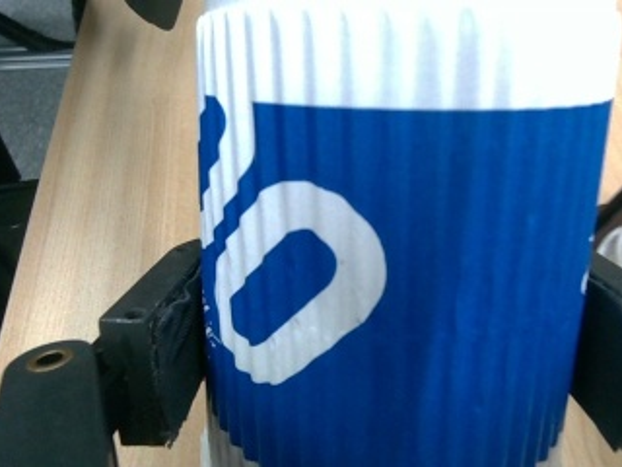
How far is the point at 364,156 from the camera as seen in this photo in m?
0.049

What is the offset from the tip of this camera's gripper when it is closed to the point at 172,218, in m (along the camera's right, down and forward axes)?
(-0.082, -0.013, 0.093)

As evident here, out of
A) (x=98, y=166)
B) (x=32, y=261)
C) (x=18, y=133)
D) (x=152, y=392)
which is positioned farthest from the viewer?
(x=18, y=133)

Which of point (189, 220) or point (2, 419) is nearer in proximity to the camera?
point (2, 419)

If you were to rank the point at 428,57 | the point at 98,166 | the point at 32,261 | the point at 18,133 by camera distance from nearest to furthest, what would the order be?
the point at 428,57, the point at 32,261, the point at 98,166, the point at 18,133

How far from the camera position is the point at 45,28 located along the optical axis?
1.134 metres

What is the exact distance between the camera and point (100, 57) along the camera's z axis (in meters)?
0.267

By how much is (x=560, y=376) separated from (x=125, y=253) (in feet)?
0.588

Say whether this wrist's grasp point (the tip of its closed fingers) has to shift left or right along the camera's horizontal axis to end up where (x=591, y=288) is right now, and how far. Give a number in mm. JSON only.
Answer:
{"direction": "right", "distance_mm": 32}

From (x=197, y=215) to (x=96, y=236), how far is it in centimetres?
4.5

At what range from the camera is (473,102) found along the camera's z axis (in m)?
0.046

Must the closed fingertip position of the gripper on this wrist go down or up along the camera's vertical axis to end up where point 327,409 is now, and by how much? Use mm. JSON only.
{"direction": "down", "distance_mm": 18}

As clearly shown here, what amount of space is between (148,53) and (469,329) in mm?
278

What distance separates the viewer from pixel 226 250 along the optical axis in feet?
0.204

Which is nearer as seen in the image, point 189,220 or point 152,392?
point 152,392

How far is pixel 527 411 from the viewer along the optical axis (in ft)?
0.199

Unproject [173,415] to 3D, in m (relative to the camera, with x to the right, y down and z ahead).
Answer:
(-0.022, 0.030, 0.071)

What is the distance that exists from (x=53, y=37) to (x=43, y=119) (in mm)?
238

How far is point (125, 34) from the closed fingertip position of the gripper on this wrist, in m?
0.255

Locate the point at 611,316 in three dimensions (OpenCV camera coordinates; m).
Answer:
(0.048, 0.013, 0.065)

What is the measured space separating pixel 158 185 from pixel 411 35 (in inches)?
7.53

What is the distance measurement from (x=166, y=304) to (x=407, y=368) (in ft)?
0.131

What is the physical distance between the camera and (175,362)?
72 mm

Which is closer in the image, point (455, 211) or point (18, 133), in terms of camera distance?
point (455, 211)

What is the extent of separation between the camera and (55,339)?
174 mm

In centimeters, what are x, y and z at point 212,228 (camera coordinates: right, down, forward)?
(-1.5, -0.1, 6.4)

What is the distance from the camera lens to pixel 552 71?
0.047 meters
